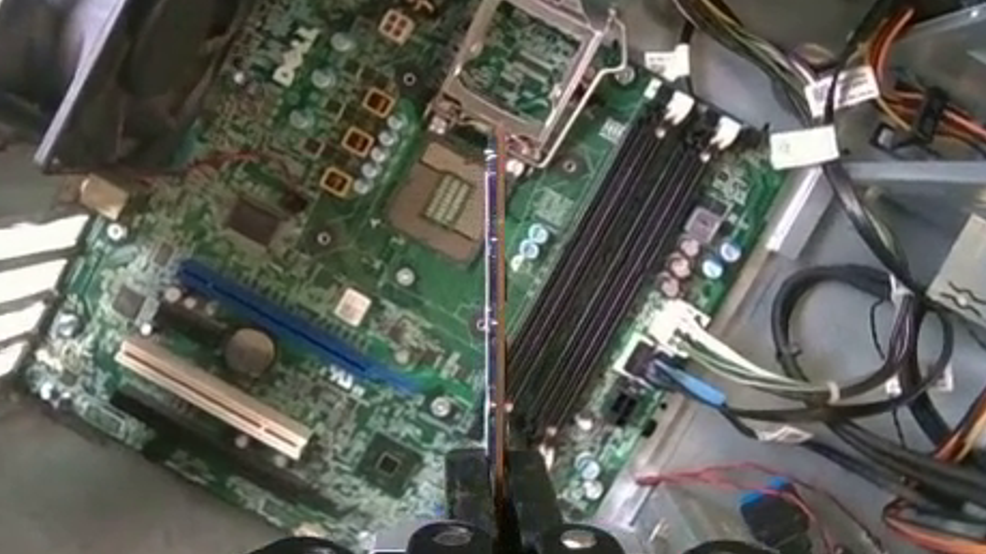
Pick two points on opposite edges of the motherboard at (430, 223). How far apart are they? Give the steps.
True span ~ 24.5 cm
Opposite edges: (268, 519), (553, 2)
Apparent span = sqrt((553 - 268)**2 + (519 - 2)**2) = 590 px
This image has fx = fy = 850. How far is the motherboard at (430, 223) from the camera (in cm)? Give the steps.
Distance from the camera = focal length * true span / apparent span = 850 * 24.5 / 590 = 35.3 cm
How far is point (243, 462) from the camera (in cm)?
35.4
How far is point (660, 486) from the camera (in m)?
0.365
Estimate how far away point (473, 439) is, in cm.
35.6
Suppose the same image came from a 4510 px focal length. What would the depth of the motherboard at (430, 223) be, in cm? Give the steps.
Distance from the camera = focal length * true span / apparent span = 4510 * 24.5 / 590 = 187.3 cm
